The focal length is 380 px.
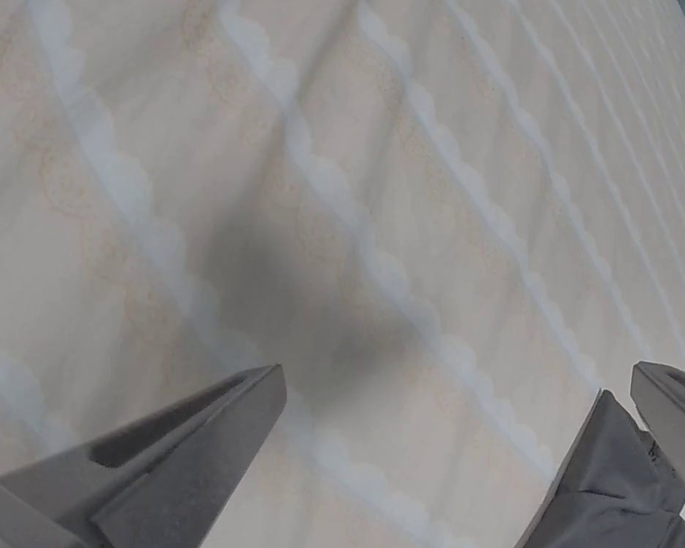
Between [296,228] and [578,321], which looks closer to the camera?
[296,228]

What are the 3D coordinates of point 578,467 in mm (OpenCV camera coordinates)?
(153, 146, 224)

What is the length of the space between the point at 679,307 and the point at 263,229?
1.511ft

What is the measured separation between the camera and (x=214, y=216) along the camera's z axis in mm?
150

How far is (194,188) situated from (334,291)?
0.07 m

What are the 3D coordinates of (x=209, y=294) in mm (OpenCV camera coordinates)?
(-51, 9, 149)

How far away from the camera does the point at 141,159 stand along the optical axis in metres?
0.14

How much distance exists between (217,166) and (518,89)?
21.0cm

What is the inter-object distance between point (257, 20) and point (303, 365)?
0.15 m

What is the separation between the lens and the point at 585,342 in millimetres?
247

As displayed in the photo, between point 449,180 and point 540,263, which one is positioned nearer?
point 449,180

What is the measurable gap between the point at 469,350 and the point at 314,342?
3.41 inches

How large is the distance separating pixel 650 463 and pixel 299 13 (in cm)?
42.0

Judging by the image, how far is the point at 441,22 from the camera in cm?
20.0

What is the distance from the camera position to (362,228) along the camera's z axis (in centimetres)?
17.7

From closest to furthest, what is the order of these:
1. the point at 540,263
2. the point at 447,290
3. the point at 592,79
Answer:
the point at 447,290, the point at 540,263, the point at 592,79

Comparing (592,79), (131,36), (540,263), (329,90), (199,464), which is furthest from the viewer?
(592,79)

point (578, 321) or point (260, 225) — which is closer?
point (260, 225)

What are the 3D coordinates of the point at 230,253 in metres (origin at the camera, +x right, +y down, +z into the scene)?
(-0.044, -0.007, 0.153)

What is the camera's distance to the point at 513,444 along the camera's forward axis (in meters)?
0.21

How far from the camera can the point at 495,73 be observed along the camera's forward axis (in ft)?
0.71

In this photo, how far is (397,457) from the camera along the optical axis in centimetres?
17.9

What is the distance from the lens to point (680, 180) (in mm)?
369
